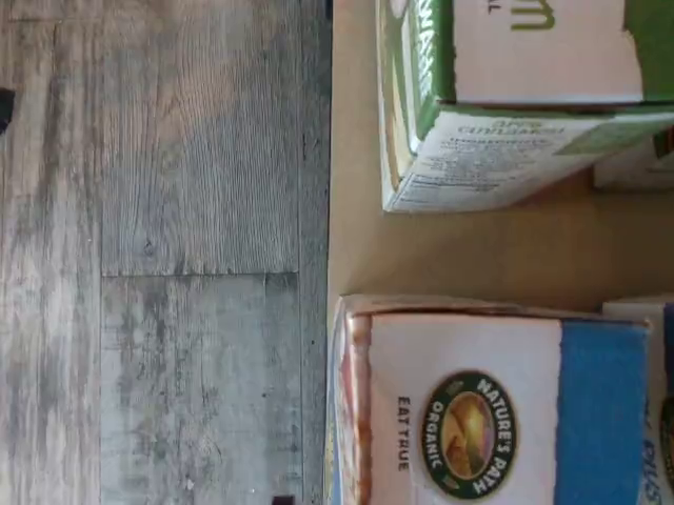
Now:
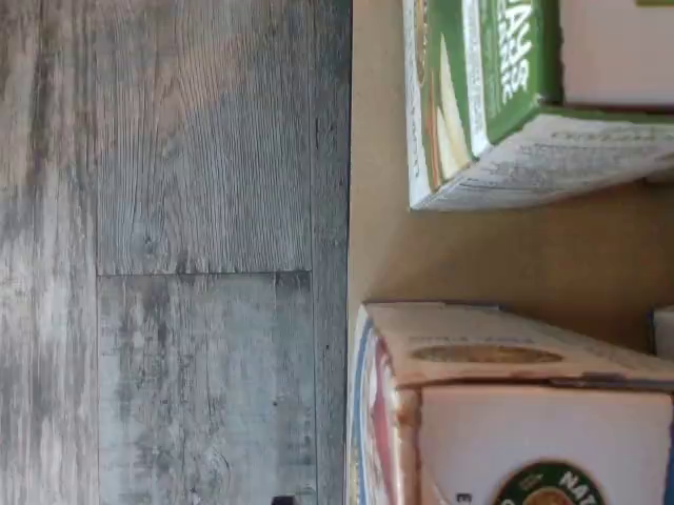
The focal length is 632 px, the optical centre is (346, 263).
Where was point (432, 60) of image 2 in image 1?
[388, 77]
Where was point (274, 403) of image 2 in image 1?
[263, 394]
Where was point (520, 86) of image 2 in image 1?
[428, 91]
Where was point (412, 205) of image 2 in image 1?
[384, 207]
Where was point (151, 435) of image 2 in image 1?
[149, 424]
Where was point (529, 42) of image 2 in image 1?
[432, 57]
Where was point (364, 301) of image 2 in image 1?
[342, 294]
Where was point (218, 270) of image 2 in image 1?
[213, 272]
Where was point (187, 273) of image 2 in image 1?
[185, 274]
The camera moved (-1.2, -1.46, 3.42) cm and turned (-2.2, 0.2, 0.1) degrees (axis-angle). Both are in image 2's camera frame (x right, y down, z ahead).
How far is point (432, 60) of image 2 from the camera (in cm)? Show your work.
In image 1: (388, 77)
Lens distortion: small
With the camera's turn undone = (388, 77) rotated by (2.2, -0.2, -0.1) degrees = (386, 50)
Disparity in x = 386 - 432 = -46 px
Pixels from centre = 386 - 346 = 40 px
Depth = (focal length × move right - pixels from centre × move ahead) / disparity = (632 × (-1.2) - 40 × 3.42) / (-46) = (-758.4 - 136.8) / (-46) = -895.2 / (-46) = 19.5 cm
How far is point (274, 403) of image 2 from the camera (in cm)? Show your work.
In image 1: (263, 394)
Lens distortion: small
With the camera's turn undone = (263, 394) rotated by (2.2, -0.2, -0.1) degrees = (262, 369)
Disparity in y = 369 - 403 = -34 px
Pixels from centre = 369 - 263 = 106 px
Depth = (focal length × move down - pixels from centre × move ahead) / disparity = (632 × (-1.46) - 106 × 3.42) / (-34) = (-922.72 - 362.52) / (-34) = -1285.24 / (-34) = 37.8 cm
